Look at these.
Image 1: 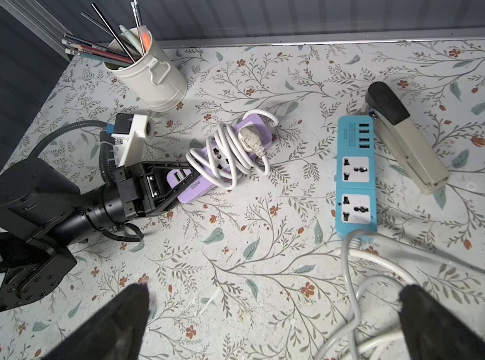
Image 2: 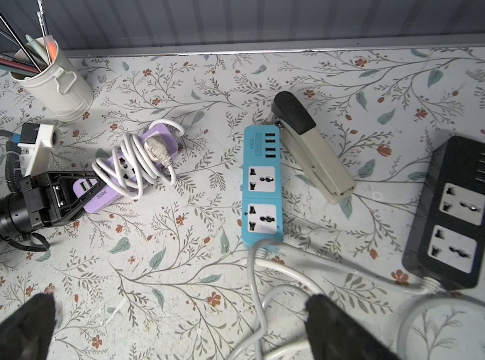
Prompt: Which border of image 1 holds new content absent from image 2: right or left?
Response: left

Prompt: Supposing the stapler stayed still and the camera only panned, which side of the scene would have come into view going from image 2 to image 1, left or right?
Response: left

